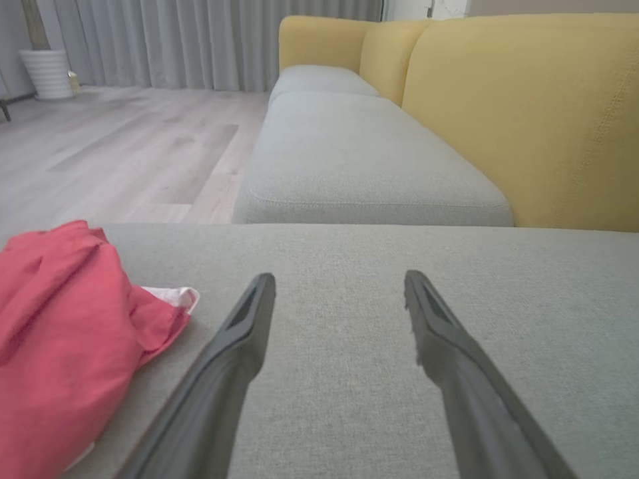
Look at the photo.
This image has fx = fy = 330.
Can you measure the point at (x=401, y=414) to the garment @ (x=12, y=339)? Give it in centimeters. 23.3
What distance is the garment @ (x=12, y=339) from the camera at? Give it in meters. 0.177
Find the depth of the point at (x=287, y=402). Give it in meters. 0.218
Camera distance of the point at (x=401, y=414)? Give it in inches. 8.3
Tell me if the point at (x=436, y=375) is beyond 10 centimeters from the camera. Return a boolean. False
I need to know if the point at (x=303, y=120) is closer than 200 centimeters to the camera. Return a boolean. True
